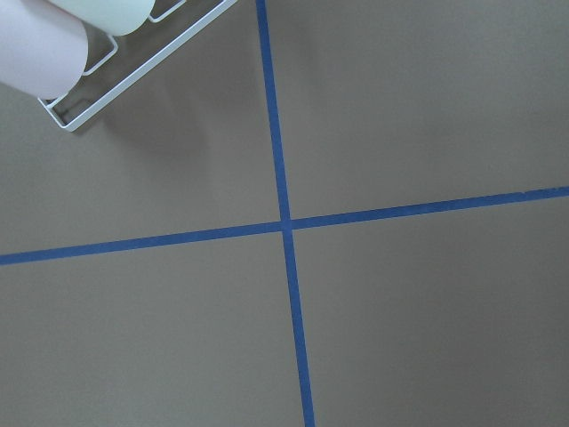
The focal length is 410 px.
How far is the point at column 268, row 60 from where the picture was taken?
Options: 0.90 m | 0.29 m | 0.62 m | 0.42 m
0.42 m
How much distance separates the camera from the point at column 308, row 92?
Options: 0.20 m | 0.42 m
0.42 m
The point at column 402, row 101 — depth?
Options: 0.21 m | 0.42 m
0.42 m
From the point at column 397, row 289, how far is the point at column 1, row 205?
Options: 0.68 m | 0.15 m | 0.25 m | 0.41 m
0.41 m
does the point at column 407, row 368 exceed 0.3 m in distance from the camera
Options: Yes | No
Yes
So how far away from us is the point at column 8, row 400 in this picture?
Options: 0.41 m | 0.87 m
0.41 m
